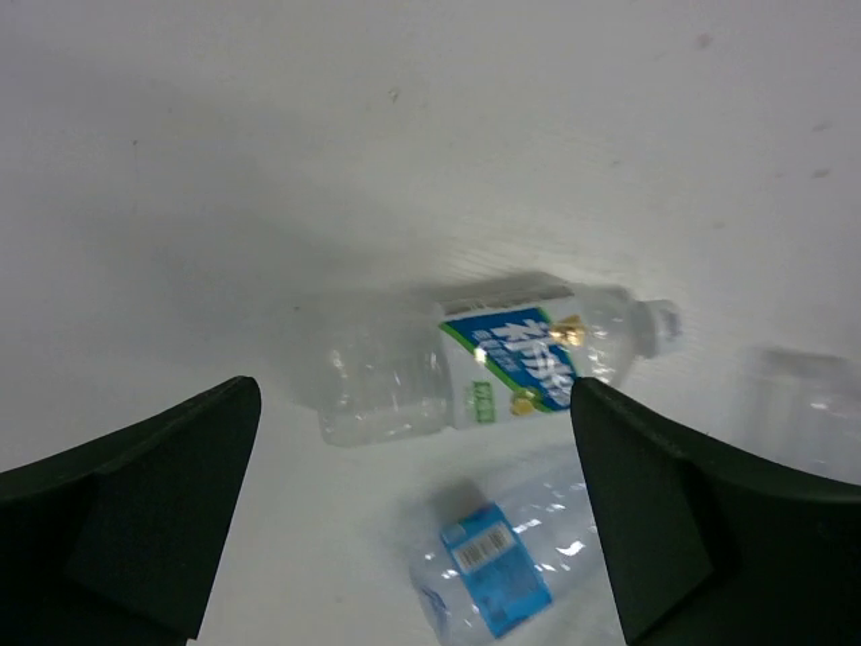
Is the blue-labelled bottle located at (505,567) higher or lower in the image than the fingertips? lower
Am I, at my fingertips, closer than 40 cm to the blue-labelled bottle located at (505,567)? yes
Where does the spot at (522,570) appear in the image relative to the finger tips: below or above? below
